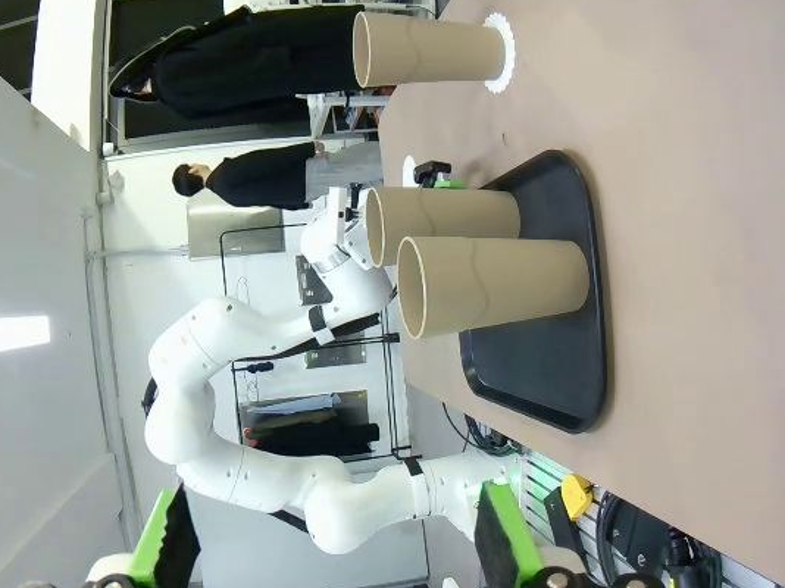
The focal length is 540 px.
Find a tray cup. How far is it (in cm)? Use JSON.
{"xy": [459, 282], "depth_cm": 40.4}
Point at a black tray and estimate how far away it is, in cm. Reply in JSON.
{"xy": [541, 369], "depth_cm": 53.4}
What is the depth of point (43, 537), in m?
2.897
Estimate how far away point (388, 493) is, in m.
0.927
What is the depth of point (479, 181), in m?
0.638
